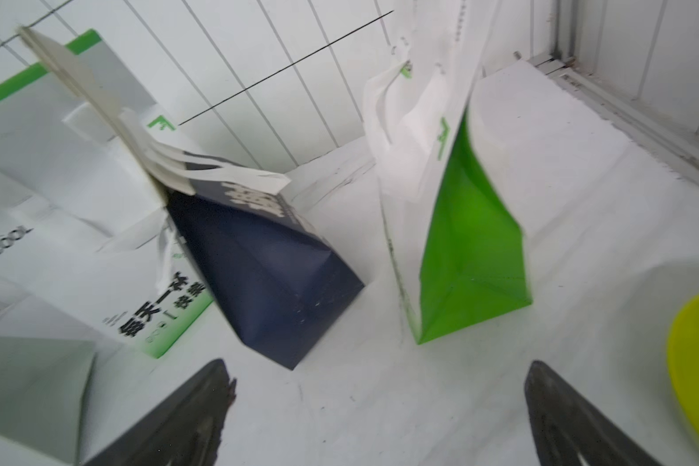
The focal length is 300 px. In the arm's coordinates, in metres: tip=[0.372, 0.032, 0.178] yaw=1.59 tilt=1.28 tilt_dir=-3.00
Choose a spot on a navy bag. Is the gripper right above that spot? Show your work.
Navy bag: pixel (281, 285)
Where the gripper would land: (469, 456)
Gap right in the image ≈ -0.110 m
Gap up in the image ≈ 0.094 m
Image right, in the arm's axes = (cos(yaw), sin(yaw)) = (cos(1.59), sin(1.59)) = (-0.019, 1.000)
Image up, in the arm's axes = (-sin(yaw), cos(yaw)) = (-1.000, -0.019)
Move = gap right × image right + gap up × image up = -0.110 × (-0.019, 1.000) + 0.094 × (-1.000, -0.019) = (-0.092, -0.112) m
New position = tip + move = (0.372, 0.032) + (-0.092, -0.112) = (0.280, -0.080) m
Distance to move = √((-0.092)² + (-0.112)²) = 0.145 m
Lined up (within 0.02 m)? 0.145 ≥ 0.02, so no
